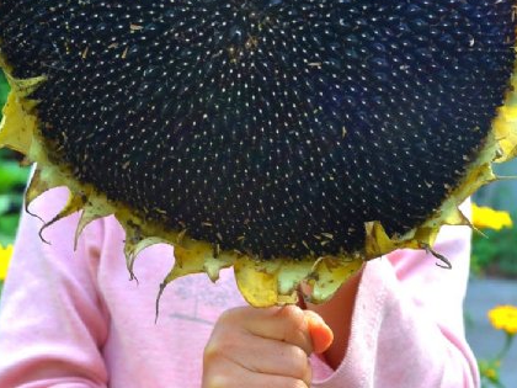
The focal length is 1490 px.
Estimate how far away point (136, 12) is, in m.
0.65
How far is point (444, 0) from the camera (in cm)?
65.1
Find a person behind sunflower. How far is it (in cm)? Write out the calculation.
Pixel: (216, 322)
Endpoints: (1, 311), (463, 329)
Size in the image = √((463 - 1)² + (329 - 311)²) = 462 px
Physical size ≈ 27.0 cm
Distance = focal length × physical size / size in the image = 1490 × 27.0 / 462 = 87.1 cm
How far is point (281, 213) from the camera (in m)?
0.66
